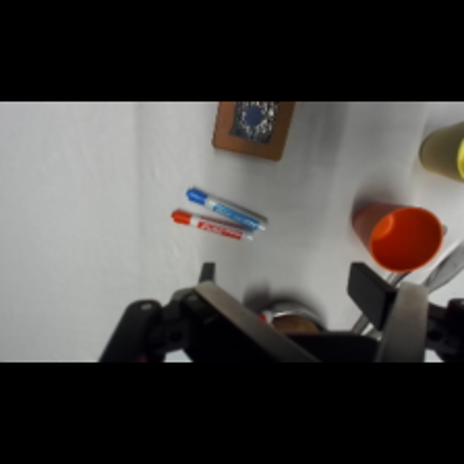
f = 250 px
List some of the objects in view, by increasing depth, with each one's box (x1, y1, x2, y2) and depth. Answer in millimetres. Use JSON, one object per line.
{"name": "yellow cup", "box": [421, 122, 464, 182], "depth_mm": 290}
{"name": "brown box", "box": [213, 102, 296, 162], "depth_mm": 316}
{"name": "orange cup", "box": [354, 203, 443, 273], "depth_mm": 347}
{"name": "blue marker", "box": [186, 189, 267, 230], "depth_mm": 369}
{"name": "red marker", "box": [172, 211, 253, 240], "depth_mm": 375}
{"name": "metal utensil", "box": [367, 242, 464, 340], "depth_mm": 379}
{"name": "metal utensil", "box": [352, 224, 447, 336], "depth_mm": 389}

